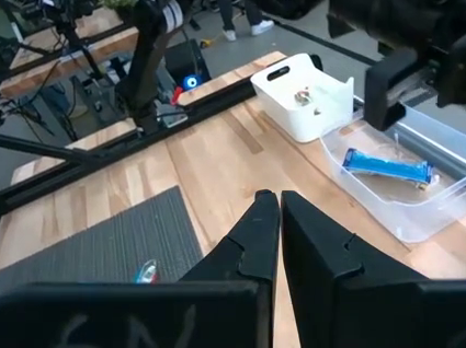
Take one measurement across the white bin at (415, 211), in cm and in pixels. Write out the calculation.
Real size ≈ 16.0 cm
Edge pixels: (365, 207), (443, 124)
Size in the image = sqrt((443 - 365)^2 + (207 - 124)^2) = 114 px
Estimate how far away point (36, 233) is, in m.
0.67
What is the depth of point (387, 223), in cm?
45.7
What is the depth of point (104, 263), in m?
0.56
